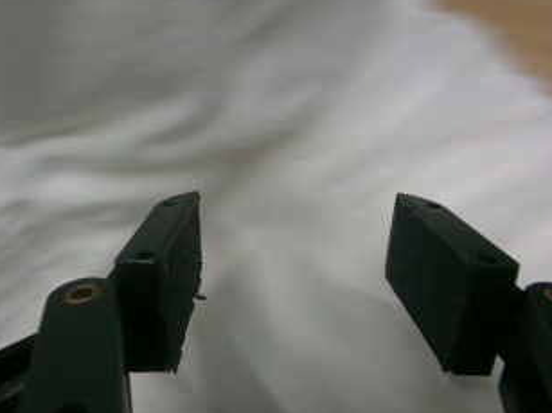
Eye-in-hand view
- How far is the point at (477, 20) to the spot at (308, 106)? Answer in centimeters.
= 15.3
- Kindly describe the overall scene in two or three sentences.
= A pair of dark gripper fingers extends into view from the lower left and lower right, with an open gap between them. Beneath them lies a softly wrinkled white cloth that fills most of the view. A blurred, light brown surface is visible in the upper right corner.
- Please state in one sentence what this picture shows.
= The picture shows two dark gripper fingers held open above a wrinkled white cloth.
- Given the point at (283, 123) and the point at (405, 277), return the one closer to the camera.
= point at (405, 277)
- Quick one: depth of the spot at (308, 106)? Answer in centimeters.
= 22.2
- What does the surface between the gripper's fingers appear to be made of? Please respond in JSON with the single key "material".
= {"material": "fabric"}
